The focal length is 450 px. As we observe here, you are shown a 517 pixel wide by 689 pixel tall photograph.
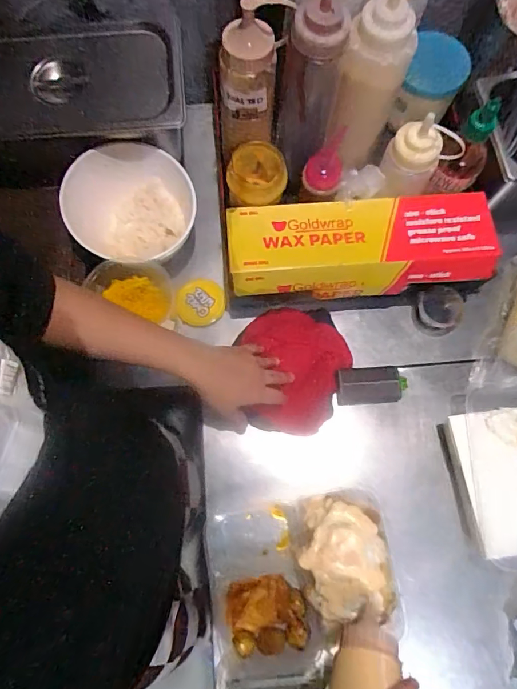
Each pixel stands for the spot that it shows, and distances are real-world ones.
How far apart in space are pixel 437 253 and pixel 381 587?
1.305 ft

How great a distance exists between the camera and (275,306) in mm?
658

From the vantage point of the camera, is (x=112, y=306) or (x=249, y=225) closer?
(x=112, y=306)

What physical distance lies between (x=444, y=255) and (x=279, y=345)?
240 mm

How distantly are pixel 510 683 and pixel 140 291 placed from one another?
646 millimetres

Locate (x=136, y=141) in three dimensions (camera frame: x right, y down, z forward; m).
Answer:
(-0.161, -0.268, 0.596)

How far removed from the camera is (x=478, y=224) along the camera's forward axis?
57.4 cm

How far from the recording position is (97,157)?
605 mm

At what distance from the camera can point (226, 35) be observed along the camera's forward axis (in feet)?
1.578

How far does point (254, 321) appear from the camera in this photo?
64.4cm

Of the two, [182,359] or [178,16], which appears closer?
[182,359]

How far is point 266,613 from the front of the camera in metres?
0.542

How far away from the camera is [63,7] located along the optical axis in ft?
1.881

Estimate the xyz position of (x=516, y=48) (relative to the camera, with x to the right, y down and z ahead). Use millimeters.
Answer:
(331, -380, 581)

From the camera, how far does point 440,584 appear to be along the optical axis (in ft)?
1.847

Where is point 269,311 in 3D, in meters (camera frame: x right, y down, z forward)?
(0.016, -0.048, 0.653)

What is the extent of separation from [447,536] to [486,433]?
0.138 meters

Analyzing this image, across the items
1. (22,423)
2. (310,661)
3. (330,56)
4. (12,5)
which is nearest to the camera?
(22,423)

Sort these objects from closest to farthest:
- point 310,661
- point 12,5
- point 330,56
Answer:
point 330,56, point 310,661, point 12,5

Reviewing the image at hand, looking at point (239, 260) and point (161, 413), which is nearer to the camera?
point (239, 260)

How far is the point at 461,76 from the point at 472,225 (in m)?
0.207

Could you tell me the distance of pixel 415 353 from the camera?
636mm

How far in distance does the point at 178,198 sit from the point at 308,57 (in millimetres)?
253
